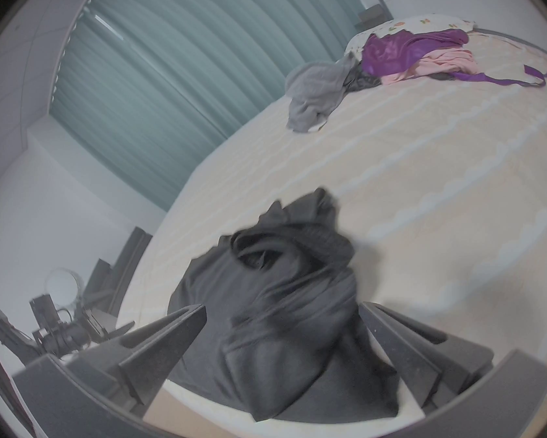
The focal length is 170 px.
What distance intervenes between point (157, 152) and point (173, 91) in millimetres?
728

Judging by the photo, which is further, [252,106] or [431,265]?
[252,106]

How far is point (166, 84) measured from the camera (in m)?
1.130

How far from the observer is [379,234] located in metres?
0.135

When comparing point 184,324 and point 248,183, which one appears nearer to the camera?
point 184,324

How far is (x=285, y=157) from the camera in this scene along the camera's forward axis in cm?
34.3

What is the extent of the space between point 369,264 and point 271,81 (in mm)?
1575

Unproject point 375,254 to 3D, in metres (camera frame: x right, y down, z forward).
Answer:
(0.087, 0.030, 0.128)

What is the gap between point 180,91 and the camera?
3.923 feet

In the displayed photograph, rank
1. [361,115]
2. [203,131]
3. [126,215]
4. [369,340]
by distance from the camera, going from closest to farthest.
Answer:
[369,340] → [361,115] → [203,131] → [126,215]

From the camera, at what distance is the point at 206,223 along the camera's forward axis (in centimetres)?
41.9

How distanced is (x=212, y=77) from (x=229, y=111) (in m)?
0.344

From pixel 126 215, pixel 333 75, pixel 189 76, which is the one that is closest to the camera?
pixel 333 75

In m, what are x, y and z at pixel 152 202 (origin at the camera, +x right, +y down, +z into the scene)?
(-1.820, -0.261, 2.219)

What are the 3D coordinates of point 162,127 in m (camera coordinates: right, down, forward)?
(-1.149, -0.946, 1.437)

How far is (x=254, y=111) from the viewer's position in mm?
1367

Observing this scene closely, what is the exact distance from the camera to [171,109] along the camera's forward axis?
51.62 inches

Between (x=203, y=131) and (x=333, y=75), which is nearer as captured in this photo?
(x=333, y=75)

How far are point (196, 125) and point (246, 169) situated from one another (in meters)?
1.428

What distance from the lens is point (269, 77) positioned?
114.9cm

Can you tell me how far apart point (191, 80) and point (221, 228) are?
5.179 feet

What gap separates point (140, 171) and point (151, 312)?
86.45 inches

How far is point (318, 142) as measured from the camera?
296 millimetres
